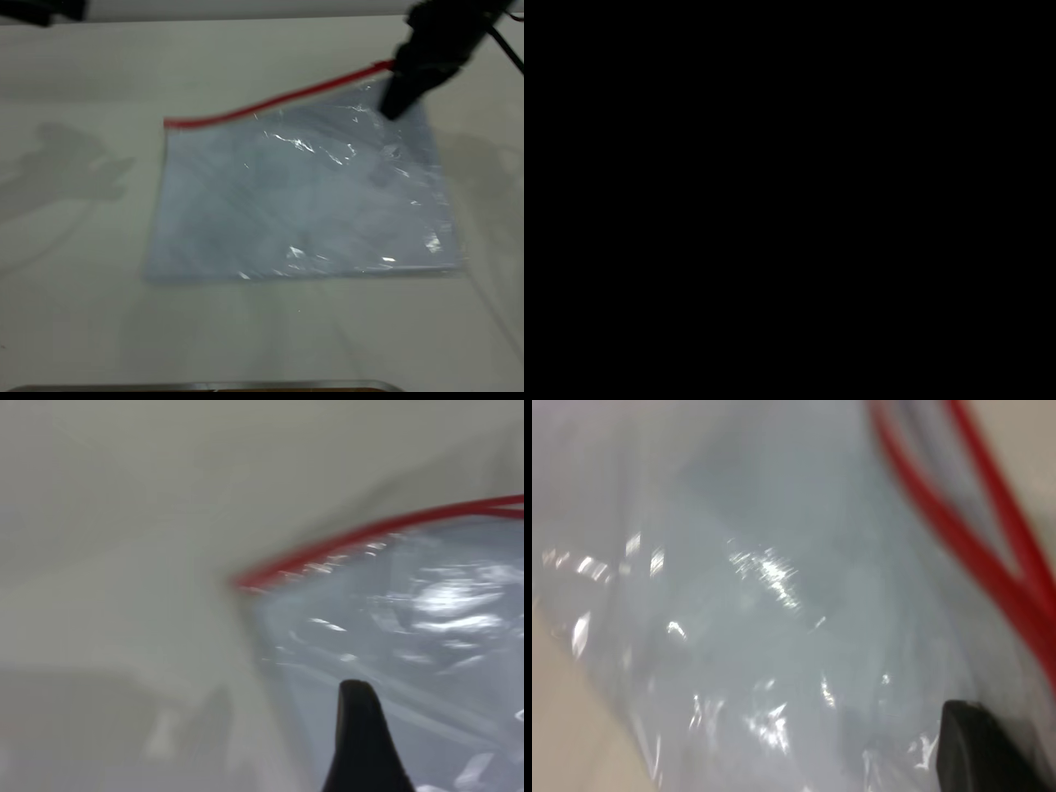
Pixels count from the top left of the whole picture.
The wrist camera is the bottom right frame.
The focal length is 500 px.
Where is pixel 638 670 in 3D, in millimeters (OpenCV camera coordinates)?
(-75, 35, 248)

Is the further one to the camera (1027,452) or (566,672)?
(566,672)

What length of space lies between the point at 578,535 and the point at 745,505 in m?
0.091

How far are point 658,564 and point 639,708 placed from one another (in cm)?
7.2

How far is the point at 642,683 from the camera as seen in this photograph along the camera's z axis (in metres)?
0.246

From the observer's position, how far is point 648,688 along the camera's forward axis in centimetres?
24.3

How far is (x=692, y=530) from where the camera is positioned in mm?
242

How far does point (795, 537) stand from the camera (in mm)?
226

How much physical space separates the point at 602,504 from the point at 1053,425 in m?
0.205

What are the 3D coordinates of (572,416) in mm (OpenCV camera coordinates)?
(-110, -93, 254)

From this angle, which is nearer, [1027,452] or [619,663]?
[1027,452]

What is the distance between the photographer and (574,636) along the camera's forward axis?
0.261 metres

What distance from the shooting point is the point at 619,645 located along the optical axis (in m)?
0.252

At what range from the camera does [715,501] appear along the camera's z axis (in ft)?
0.778

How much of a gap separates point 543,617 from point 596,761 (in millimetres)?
81

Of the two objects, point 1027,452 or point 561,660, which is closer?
point 1027,452

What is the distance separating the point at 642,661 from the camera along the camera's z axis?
24.7cm
